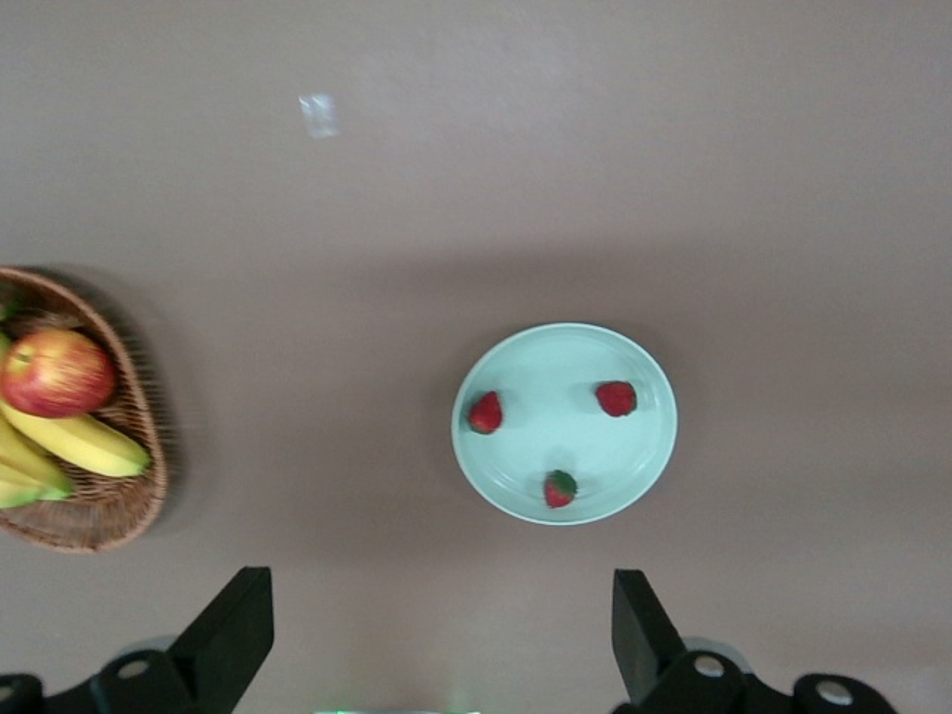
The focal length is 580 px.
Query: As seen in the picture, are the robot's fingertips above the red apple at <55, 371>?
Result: No.
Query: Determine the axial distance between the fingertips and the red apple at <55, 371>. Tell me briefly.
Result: Roughly 11.4 inches.
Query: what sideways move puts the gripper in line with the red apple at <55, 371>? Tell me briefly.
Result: Should be 12.8 inches left.
